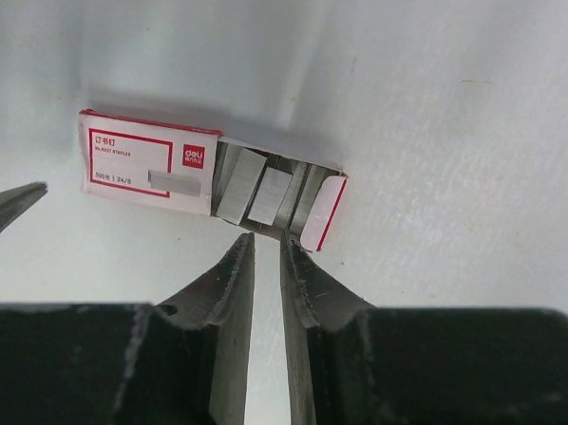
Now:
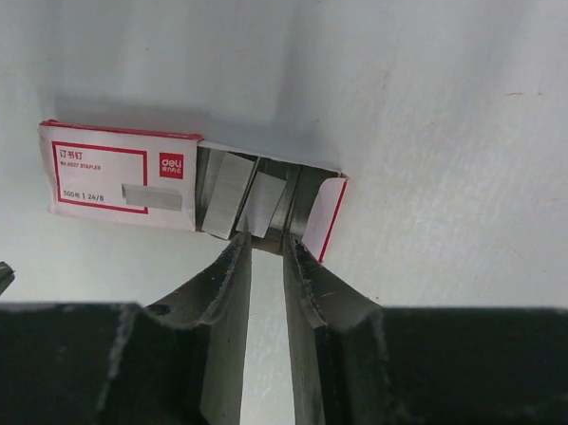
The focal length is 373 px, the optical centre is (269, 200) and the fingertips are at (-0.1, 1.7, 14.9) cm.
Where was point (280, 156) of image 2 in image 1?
[290, 153]
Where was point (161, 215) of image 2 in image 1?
[181, 200]
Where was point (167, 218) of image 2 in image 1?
[186, 203]
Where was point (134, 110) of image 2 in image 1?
[161, 105]
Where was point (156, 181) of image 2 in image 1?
[179, 169]
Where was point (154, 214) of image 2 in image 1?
[175, 198]
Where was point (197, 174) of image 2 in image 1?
[215, 165]
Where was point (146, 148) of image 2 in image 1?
[172, 139]
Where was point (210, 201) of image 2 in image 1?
[226, 190]
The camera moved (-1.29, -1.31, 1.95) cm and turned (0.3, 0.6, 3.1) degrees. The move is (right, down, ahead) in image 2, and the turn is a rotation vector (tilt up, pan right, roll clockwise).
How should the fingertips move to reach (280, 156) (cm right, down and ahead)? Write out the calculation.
In image 1: (290, 153)
Lens distortion: small
Corrected for the turn = (290, 153) rotated by (-0.3, -0.6, -3.1) degrees = (284, 154)
Disparity in x = 284 - 280 = 4 px, too small to triangulate
Depth by eye: about 14.9 cm
Right of the camera = (x - centre x) * depth / focal length = (280 - 269) * 14.9 / 373 = 0.4 cm
Down from the camera = (y - centre y) * depth / focal length = (156 - 200) * 14.9 / 373 = -1.8 cm
Offset = (right, down, depth) - fingertips = (0.4, -1.8, 14.9) - (-0.1, 1.7, 14.9) = (0.5, -3.5, 0.0) cm
If I closed now, would that point be between the fingertips? no
